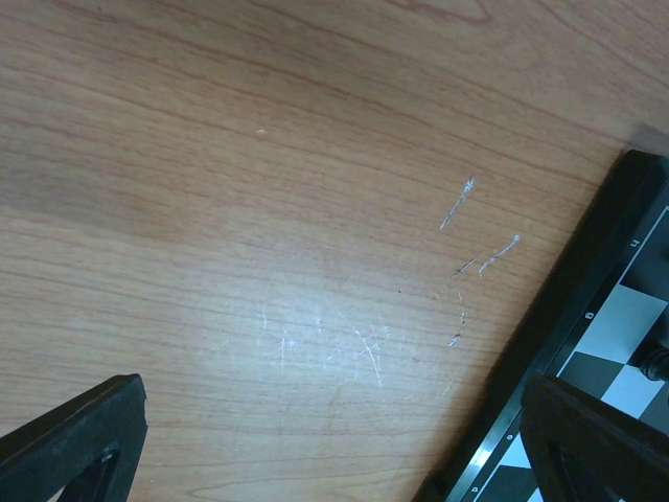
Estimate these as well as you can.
Q1. Camera-wise, pixel x=147, y=237 or pixel x=335, y=465, which is closer?
A1. pixel x=147, y=237

Q2. At what distance from the camera does pixel x=324, y=224 appear? Measure in cm.
A2. 13.8

Q3. Could you estimate how far the board seen at x=596, y=314 is from the camera? Measure in cm.
A3. 16.0

Q4. Find which of pixel x=459, y=94 and pixel x=561, y=222 lies farther from the camera.
A4. pixel x=561, y=222

Q5. Estimate depth: pixel x=310, y=259. Measure in cm.
A5. 14.2

Q6. How far away from the viewer does pixel x=320, y=424 sit? Measure in cm.
A6. 17.2

